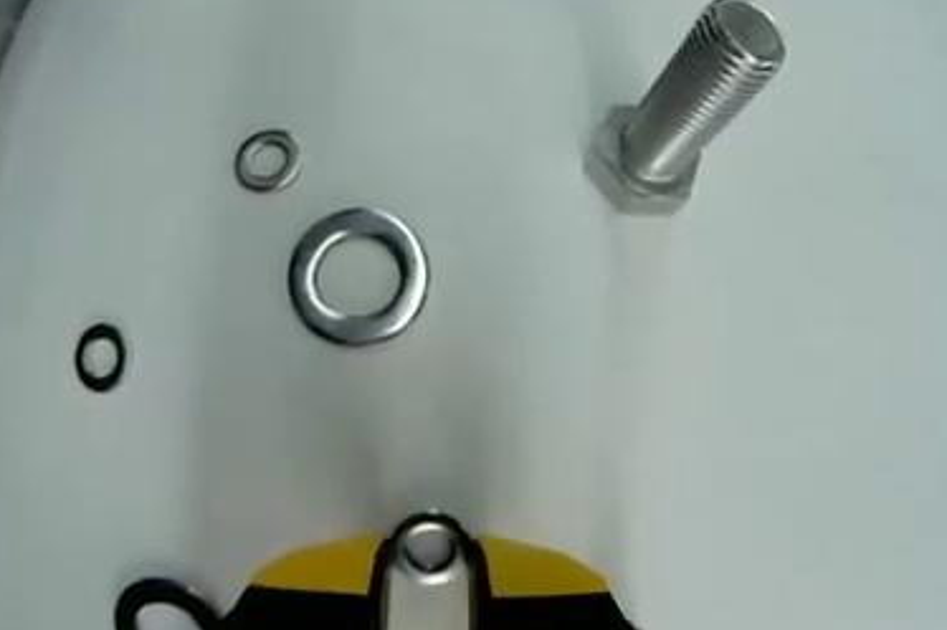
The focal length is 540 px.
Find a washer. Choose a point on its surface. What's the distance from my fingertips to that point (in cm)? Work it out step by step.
Where the fingertips would meet: at (423, 553), depth ≈ 12.5 cm
Washer: at (363, 221), depth ≈ 13.9 cm
Ahead = object depth - fingertip depth = 13.9 - 12.5 = 1.4 cm
Right of the fingertips ≈ -1.5 cm
Down from the fingertips ≈ -8.4 cm
Straight-line distance = √(ahead² + right² + down²) = √(1.4² + (-1.5)² + (-8.4)²) = 8.6 cm
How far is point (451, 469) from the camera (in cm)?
12.7
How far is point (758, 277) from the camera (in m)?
0.136
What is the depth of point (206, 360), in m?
0.133
